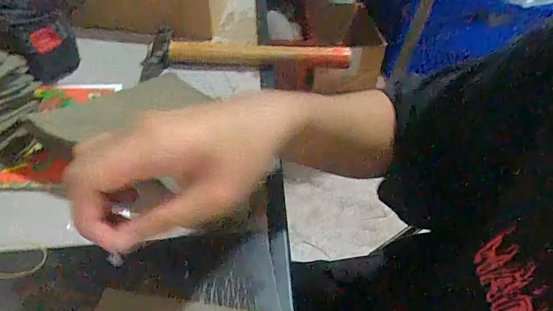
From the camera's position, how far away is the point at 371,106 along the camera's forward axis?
392 millimetres

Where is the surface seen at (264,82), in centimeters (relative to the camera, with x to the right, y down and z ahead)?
(-1.9, -10.3, 56.1)

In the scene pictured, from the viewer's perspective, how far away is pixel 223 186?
0.228m

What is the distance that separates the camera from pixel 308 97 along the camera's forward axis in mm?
318

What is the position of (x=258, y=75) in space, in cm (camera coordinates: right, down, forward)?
(-2.7, -10.9, 54.3)

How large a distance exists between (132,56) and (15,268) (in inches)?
15.05

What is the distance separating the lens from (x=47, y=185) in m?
0.354

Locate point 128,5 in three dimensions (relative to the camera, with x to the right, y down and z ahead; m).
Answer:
(-0.215, -0.217, 0.560)

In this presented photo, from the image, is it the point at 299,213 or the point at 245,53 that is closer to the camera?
the point at 245,53

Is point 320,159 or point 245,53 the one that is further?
point 245,53

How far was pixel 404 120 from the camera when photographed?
420mm

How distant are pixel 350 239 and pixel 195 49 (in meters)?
0.955

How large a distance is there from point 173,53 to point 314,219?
0.910m

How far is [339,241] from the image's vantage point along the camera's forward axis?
1301 mm

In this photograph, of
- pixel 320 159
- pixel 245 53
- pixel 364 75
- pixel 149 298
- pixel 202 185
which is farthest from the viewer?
pixel 364 75

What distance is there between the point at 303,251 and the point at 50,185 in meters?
1.007

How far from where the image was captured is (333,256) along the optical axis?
4.194 feet

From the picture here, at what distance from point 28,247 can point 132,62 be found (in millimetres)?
369

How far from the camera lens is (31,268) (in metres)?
0.276

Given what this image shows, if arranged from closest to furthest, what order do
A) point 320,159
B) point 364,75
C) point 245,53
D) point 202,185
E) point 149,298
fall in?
point 202,185 < point 149,298 < point 320,159 < point 245,53 < point 364,75

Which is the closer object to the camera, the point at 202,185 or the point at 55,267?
the point at 202,185

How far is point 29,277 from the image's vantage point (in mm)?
270

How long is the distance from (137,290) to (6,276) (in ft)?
0.325
